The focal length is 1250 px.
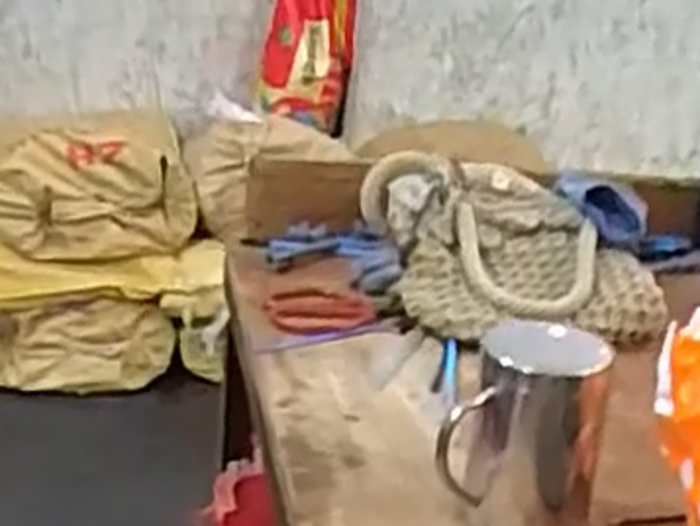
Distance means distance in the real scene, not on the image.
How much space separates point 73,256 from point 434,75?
86.7 cm

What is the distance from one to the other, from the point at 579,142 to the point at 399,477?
197.7 cm

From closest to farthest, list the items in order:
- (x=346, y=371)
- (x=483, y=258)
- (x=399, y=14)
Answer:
(x=346, y=371)
(x=483, y=258)
(x=399, y=14)

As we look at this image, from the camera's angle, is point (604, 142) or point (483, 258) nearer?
point (483, 258)

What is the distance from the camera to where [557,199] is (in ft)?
3.673

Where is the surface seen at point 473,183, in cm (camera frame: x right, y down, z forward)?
(11.2, -7.2, 113.6)

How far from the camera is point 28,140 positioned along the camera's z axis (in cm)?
233.7

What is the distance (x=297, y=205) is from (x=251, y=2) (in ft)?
4.589

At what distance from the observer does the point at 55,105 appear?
8.538ft

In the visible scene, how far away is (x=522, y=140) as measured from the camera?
2.645m

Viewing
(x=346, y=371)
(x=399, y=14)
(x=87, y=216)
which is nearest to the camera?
(x=346, y=371)

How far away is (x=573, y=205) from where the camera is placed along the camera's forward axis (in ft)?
3.607

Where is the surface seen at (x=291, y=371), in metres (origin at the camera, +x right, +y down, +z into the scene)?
(-0.045, 0.083, 0.948)

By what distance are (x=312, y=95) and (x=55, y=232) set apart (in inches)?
25.49

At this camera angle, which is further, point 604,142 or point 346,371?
point 604,142

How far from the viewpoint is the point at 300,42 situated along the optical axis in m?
2.713

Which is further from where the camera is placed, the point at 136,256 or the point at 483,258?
the point at 136,256

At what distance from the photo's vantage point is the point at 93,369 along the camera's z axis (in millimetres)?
2380

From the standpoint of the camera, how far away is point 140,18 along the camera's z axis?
2.730m

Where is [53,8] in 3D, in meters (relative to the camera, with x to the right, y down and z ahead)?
(-0.656, -0.562, 2.793)

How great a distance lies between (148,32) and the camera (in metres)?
2.796

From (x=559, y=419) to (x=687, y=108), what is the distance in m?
2.207

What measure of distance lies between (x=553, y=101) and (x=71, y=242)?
1025mm
